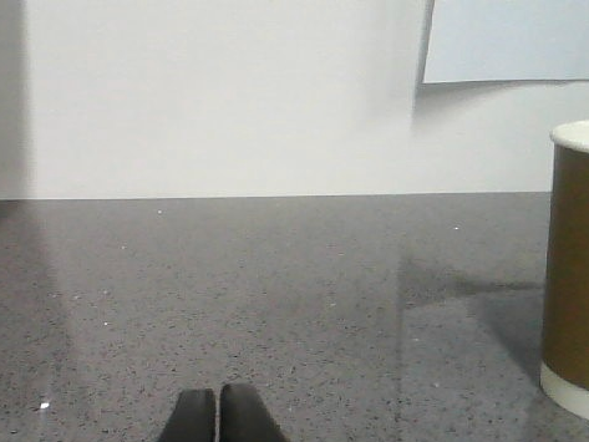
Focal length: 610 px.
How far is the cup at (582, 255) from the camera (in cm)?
29.3
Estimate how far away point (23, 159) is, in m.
0.684
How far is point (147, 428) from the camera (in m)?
0.292
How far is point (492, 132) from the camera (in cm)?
62.6
